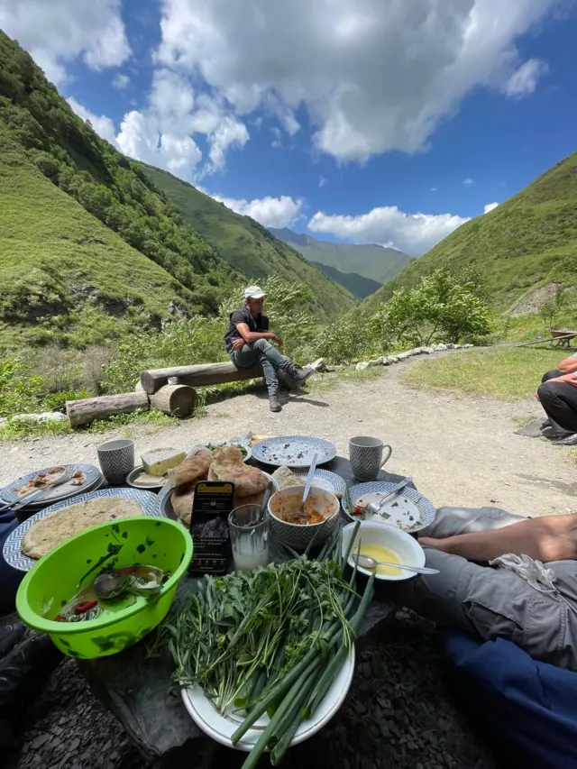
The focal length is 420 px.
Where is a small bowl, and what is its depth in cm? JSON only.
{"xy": [76, 565], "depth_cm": 57.5}
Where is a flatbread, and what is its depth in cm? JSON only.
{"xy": [75, 522], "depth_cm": 70.6}
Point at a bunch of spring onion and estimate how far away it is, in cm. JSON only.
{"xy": [269, 641], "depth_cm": 49.7}
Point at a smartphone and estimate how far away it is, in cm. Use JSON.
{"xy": [211, 527], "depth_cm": 67.2}
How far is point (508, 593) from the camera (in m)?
0.69
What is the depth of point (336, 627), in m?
0.52
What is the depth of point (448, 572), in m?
0.72
